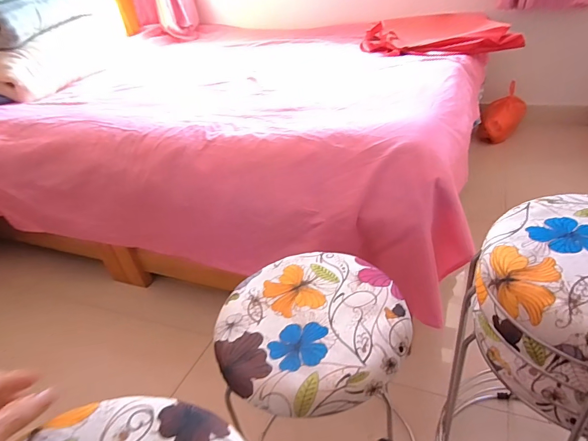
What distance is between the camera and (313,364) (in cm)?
47.2

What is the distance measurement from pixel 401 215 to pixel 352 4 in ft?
6.016

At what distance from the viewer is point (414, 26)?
5.055 feet

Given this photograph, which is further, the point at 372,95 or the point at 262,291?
the point at 372,95

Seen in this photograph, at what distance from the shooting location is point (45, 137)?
112.5cm

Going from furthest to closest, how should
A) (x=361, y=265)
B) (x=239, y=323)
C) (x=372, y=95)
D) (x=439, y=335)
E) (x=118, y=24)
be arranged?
(x=118, y=24), (x=372, y=95), (x=439, y=335), (x=361, y=265), (x=239, y=323)

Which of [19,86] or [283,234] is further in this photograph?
[19,86]

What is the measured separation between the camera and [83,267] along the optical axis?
1.406 m

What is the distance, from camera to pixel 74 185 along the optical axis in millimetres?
1126

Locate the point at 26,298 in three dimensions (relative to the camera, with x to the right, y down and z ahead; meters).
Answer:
(-0.860, 0.257, 1.320)

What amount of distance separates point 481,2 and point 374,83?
108.4 centimetres

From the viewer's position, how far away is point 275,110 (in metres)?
1.060

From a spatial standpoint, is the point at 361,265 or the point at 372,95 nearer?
the point at 361,265

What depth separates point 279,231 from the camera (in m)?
0.868

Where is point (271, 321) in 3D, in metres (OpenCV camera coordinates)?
(-0.030, 0.143, 0.538)

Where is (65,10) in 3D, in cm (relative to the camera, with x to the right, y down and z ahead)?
(-85.4, -78.8, 157.1)

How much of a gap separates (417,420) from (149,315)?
804 mm

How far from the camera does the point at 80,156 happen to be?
3.500 ft

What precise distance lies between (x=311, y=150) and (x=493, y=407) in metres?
0.681

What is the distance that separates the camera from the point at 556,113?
5.810 ft

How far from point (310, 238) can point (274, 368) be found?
39.2 centimetres

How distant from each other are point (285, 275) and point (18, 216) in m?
1.049

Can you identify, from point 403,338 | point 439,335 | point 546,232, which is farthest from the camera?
point 439,335
